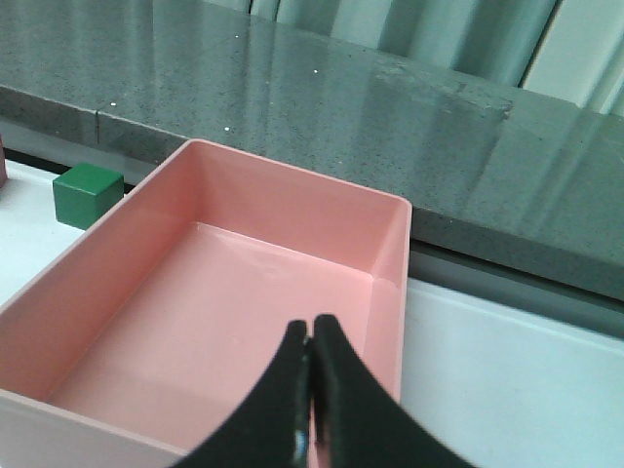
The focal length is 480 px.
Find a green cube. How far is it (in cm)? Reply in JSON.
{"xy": [88, 189], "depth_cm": 47.9}
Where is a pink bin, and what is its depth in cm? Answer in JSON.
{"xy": [141, 336], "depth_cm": 40.4}
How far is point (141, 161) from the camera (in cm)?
54.3
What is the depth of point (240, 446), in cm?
6.6
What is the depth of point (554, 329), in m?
0.531
